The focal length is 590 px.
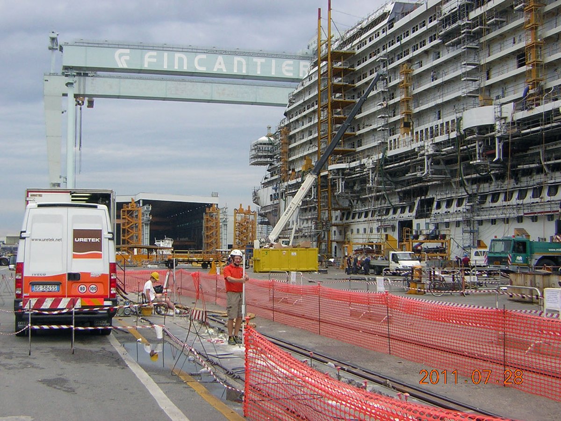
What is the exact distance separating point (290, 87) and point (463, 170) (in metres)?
19.2

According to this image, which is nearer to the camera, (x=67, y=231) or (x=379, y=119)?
(x=67, y=231)

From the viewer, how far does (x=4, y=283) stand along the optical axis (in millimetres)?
31984

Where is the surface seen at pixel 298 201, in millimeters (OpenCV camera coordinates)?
(1714, -803, 54688)

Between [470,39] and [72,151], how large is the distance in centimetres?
3769

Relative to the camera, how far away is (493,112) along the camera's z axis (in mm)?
44625

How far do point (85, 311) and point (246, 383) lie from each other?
5.91m

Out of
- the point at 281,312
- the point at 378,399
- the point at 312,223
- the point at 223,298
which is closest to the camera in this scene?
the point at 378,399

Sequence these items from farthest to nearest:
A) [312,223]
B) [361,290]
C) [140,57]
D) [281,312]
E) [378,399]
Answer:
[312,223]
[140,57]
[361,290]
[281,312]
[378,399]

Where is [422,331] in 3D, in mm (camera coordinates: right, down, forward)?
(2483, 2116, 10281)

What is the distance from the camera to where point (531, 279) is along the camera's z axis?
20.0m

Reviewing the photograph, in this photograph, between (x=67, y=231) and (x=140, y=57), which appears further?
(x=140, y=57)

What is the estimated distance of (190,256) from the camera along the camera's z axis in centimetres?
5541

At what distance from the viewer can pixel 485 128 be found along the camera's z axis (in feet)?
151

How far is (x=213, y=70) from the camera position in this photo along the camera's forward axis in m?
55.8

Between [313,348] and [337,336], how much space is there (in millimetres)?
1264

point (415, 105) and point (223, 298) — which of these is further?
point (415, 105)

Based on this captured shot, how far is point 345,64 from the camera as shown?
242ft

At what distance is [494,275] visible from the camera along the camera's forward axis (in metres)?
34.2

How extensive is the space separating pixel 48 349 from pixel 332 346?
512cm

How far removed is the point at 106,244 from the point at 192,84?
46.6 meters

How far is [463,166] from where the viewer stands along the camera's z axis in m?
51.2

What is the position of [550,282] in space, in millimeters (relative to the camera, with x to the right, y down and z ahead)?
(8840, 2365, 19297)
